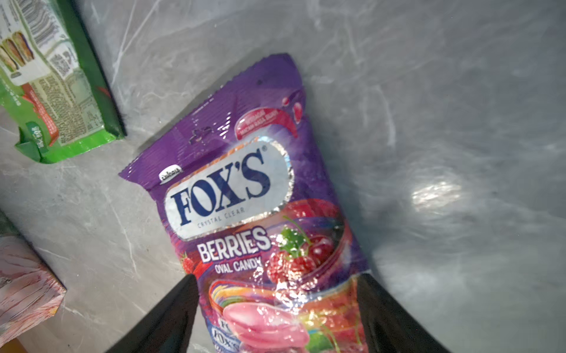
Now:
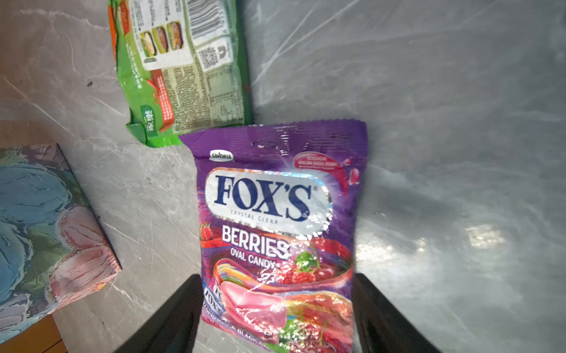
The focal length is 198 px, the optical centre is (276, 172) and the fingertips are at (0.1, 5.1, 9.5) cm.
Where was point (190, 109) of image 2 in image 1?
[68, 120]
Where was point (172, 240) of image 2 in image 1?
[97, 251]
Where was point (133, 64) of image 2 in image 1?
[2, 81]
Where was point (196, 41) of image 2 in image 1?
[42, 49]
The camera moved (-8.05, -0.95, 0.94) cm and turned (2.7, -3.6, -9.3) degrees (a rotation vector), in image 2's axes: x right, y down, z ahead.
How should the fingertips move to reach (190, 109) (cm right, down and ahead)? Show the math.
In image 1: (68, 120)
Lens distortion: small
Without the rotation = (68, 120) rotated by (-2.7, 3.6, 9.3) degrees = (105, 103)
Parallax in x = 105 - 190 = -85 px
Pixels from centre = 105 - 276 = -171 px
Depth = (focal length · move right - pixels from centre · move ahead) / parallax = (198 · (-8.05) - (-171) · 0.94) / (-85) = (-1593.9 - (-160.74)) / (-85) = -1433.16 / (-85) = 16.9 cm
Right of the camera ≈ -7.3 cm
Down from the camera ≈ -5.0 cm
From the fingertips = (right, down, depth) - fingertips = (-7.3, -5.0, 16.9) - (0.1, 5.1, 9.5) = (-7.4, -10.1, 7.4) cm
Would the fingertips close on that exact spot? no
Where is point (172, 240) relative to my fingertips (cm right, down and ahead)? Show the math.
In image 1: (97, 251)
Lens distortion: small
Without the rotation = (97, 251) rotated by (-2.7, 3.6, 9.3) degrees = (105, 229)
Parallax in x = 105 - 172 = -67 px
Pixels from centre = 105 - 276 = -171 px
Depth = (focal length · move right - pixels from centre · move ahead) / parallax = (198 · (-8.05) - (-171) · 0.94) / (-67) = (-1593.9 - (-160.74)) / (-67) = -1433.16 / (-67) = 21.4 cm
Right of the camera ≈ -11.3 cm
Down from the camera ≈ 6.8 cm
From the fingertips = (right, down, depth) - fingertips = (-11.3, 6.8, 21.4) - (0.1, 5.1, 9.5) = (-11.4, 1.7, 11.9) cm
Would the fingertips close on that exact spot? no
